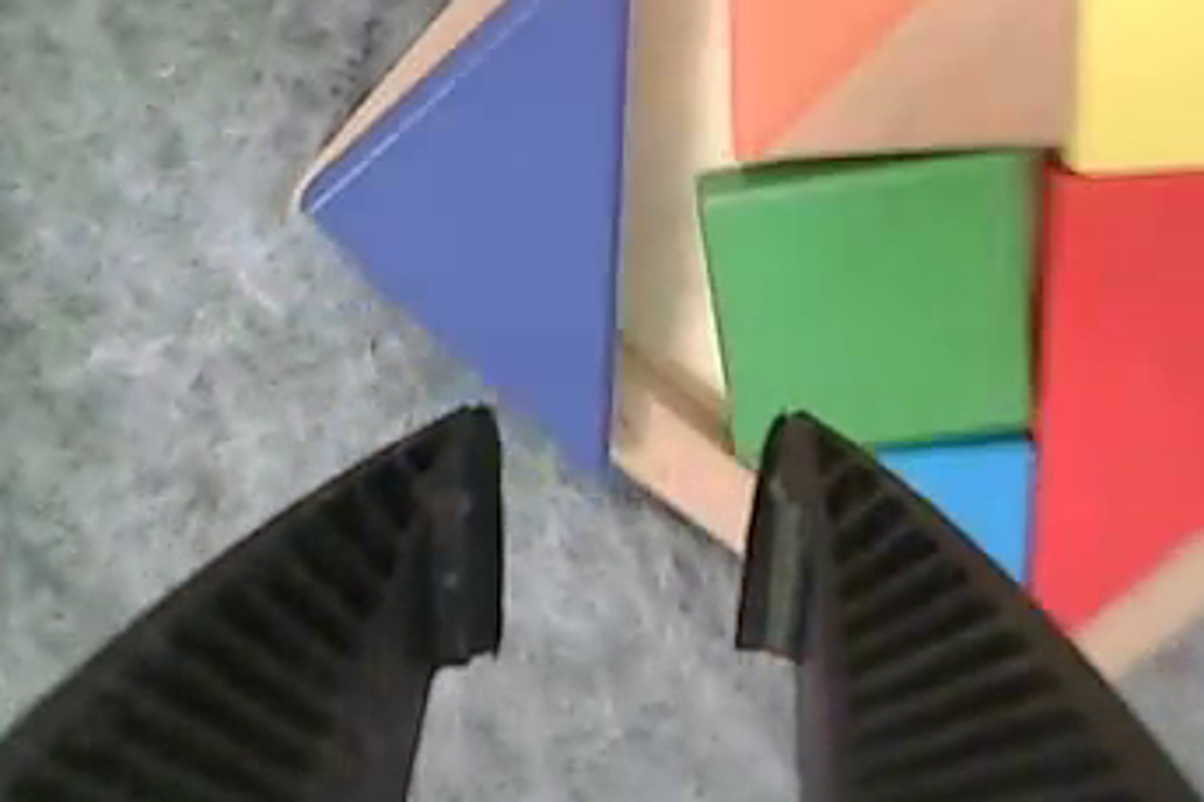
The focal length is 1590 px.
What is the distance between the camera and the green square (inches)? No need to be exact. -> The camera is 7 inches from the green square.
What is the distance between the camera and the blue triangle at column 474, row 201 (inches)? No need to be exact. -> The camera is 7 inches from the blue triangle at column 474, row 201.
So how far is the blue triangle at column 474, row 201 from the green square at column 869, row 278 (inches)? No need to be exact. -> Best guess: 2 inches.
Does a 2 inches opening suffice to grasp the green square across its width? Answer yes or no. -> yes
